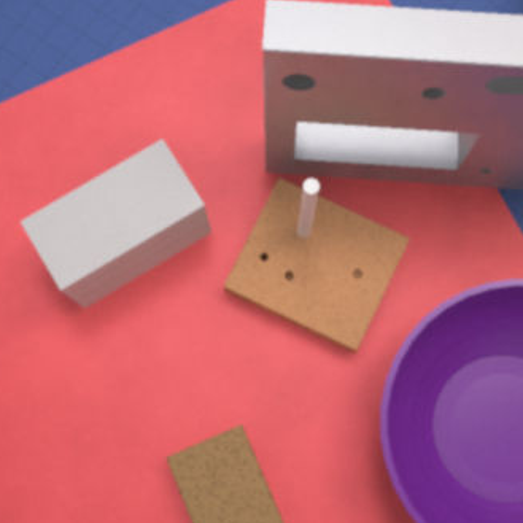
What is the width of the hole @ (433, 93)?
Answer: 0.4 in.
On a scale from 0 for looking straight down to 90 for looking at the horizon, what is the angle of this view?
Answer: 14°.
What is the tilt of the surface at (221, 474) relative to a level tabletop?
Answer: 0°.
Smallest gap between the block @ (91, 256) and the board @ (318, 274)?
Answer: 0.8 in.
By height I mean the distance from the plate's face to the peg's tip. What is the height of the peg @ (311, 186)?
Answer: 2.6 in.
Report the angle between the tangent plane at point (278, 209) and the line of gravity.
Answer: 90°.
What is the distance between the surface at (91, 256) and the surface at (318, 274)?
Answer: 4.3 in.
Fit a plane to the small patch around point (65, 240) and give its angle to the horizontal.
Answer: 0°.
